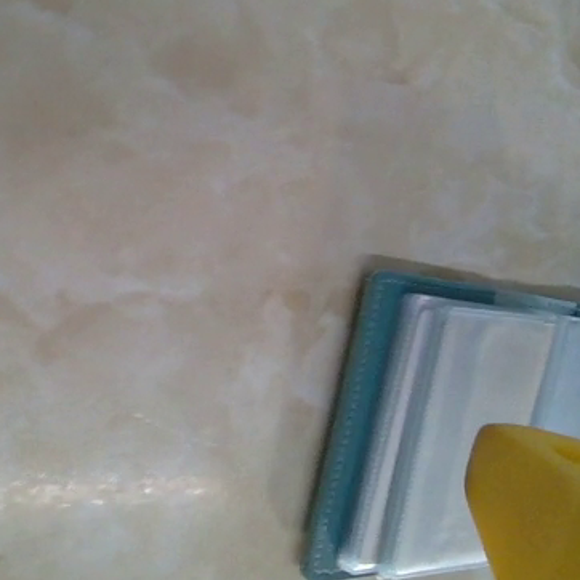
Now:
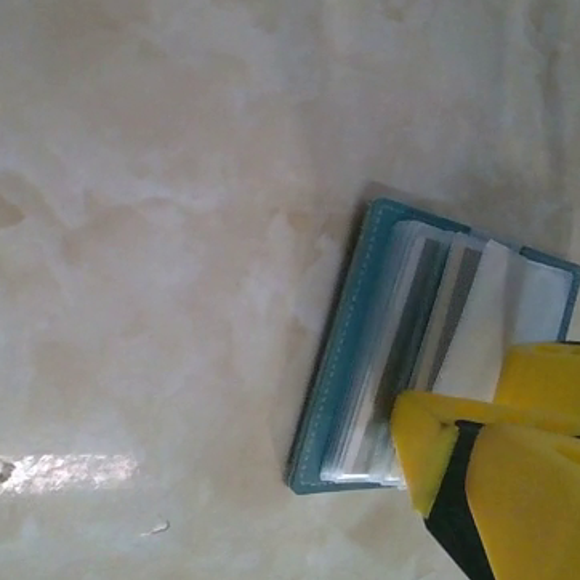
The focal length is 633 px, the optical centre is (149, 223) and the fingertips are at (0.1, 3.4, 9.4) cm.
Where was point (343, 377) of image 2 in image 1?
[356, 457]
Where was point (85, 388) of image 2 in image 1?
[70, 481]
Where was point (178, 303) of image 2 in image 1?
[165, 393]
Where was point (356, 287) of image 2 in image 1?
[360, 363]
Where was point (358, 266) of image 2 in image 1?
[360, 342]
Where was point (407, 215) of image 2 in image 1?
[413, 286]
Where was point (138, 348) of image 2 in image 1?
[125, 440]
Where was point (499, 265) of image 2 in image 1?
[542, 327]
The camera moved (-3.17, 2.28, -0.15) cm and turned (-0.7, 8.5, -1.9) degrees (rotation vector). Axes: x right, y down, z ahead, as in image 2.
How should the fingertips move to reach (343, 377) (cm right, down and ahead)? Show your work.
Match in image 1: (356, 457)
Lens distortion: small
Corrected for the turn = (356, 457) rotated by (0.7, -8.5, 1.9) degrees = (248, 445)
Parallax in x = 248 − 343 = -95 px
Pixels from centre = 248 − 149 = 99 px
Depth = (focal length × move right − pixels from centre × move ahead) / parallax = (633 × (-3.17) − 99 × (-0.15)) / (-95) = (-2006.61 − (-14.85)) / (-95) = -1991.76 / (-95) = 21.0 cm
Right of the camera = (x − centre x) × depth / focal length = (343 − 149) × 21.0 / 633 = 6.4 cm
Down from the camera = (y − centre y) × depth / focal length = (377 − 223) × 21.0 / 633 = 5.1 cm
Offset = (right, down, depth) − fingertips = (6.4, 5.1, 21.0) − (0.1, 3.4, 9.4) = (6.3, 1.7, 11.6) cm
Would closing now pinch that exact spot? no
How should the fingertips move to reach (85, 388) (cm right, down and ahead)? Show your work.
Match in image 1: (70, 481)
Lens distortion: small
Corrected for the turn = (70, 481) rotated by (0.7, -8.5, 1.9) degrees = (-36, 475)
Parallax in x = -36 − 85 = -121 px
Pixels from centre = -36 − 149 = -185 px
Depth = (focal length × move right − pixels from centre × move ahead) / parallax = (633 × (-3.17) − (-185) × (-0.15)) / (-121) = (-2006.61 − 27.75) / (-121) = -2034.36 / (-121) = 16.8 cm
Right of the camera = (x − centre x) × depth / focal length = (85 − 149) × 16.8 / 633 = -1.7 cm
Down from the camera = (y − centre y) × depth / focal length = (388 − 223) × 16.8 / 633 = 4.4 cm
Offset = (right, down, depth) − fingertips = (-1.7, 4.4, 16.8) − (0.1, 3.4, 9.4) = (-1.8, 1.0, 7.4) cm
Would closing now pinch that exact spot? no
